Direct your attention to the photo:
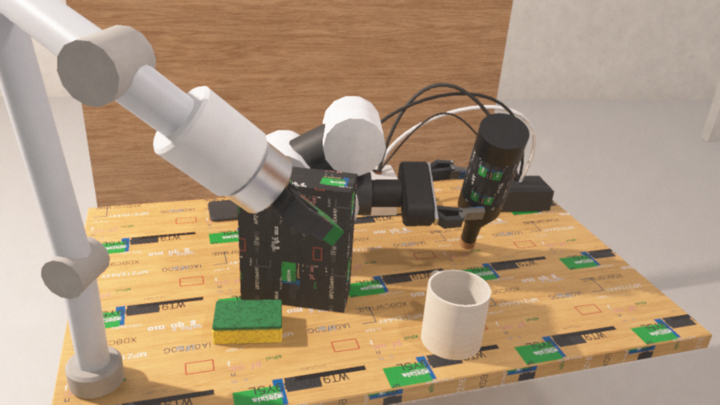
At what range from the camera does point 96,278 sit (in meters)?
0.736

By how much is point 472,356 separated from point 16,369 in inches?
52.14

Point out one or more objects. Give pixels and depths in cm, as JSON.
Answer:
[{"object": "sponge", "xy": [247, 321], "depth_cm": 89.3}, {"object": "bottle", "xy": [491, 170], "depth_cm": 95.7}, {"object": "mug", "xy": [454, 321], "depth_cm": 86.3}, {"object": "box", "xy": [296, 255], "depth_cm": 93.6}]

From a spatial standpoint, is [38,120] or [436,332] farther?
[436,332]

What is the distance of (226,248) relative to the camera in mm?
1119

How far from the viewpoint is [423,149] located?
1.610 metres

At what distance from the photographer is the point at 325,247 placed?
92.2 centimetres

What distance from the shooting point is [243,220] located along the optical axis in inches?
36.22

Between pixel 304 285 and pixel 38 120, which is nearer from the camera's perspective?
pixel 38 120

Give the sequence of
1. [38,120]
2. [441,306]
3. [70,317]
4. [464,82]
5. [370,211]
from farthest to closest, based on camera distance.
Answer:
[464,82]
[370,211]
[441,306]
[70,317]
[38,120]

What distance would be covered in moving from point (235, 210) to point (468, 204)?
467 mm

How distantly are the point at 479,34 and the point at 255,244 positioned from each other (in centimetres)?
86.2

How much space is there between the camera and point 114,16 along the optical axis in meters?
1.258

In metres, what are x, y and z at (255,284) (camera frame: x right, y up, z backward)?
(-0.163, -0.129, -0.971)

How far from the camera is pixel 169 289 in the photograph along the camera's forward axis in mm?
1001

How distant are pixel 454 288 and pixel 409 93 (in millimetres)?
706

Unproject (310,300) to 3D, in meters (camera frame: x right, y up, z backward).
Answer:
(-0.077, -0.154, -0.971)

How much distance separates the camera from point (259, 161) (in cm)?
54.9
